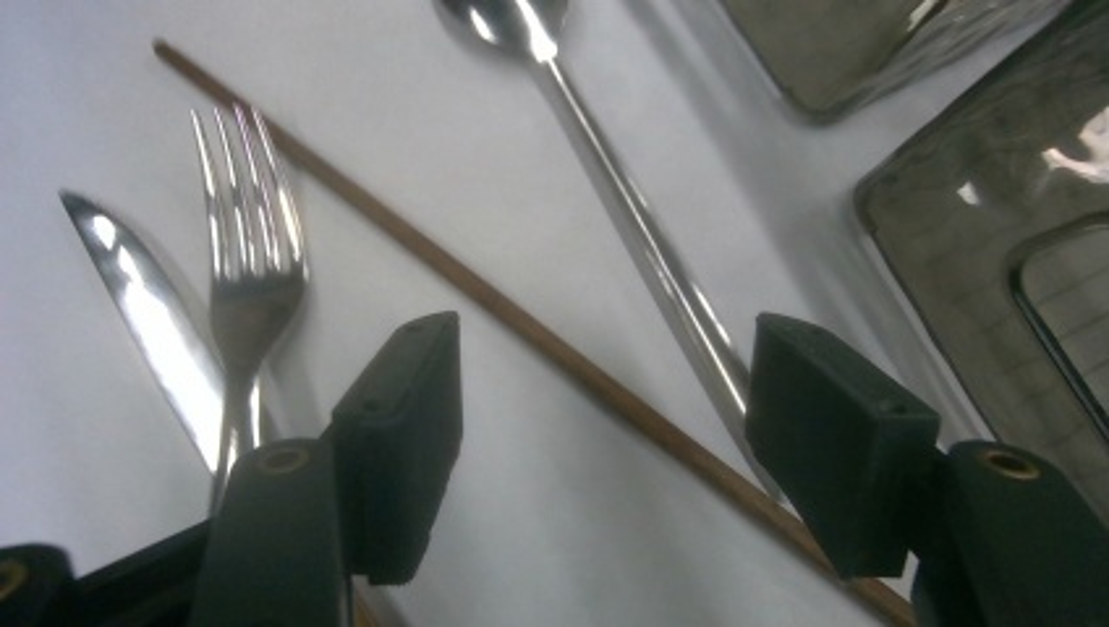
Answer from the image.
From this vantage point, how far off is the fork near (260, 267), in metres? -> 0.145 metres.
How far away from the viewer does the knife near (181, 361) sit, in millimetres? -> 139 millimetres.
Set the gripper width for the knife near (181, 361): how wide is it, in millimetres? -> 14 millimetres.
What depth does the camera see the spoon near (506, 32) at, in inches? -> 6.5 inches.
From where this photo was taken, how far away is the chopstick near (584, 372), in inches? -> 5.5 inches.
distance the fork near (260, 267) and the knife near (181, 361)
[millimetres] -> 29 millimetres.
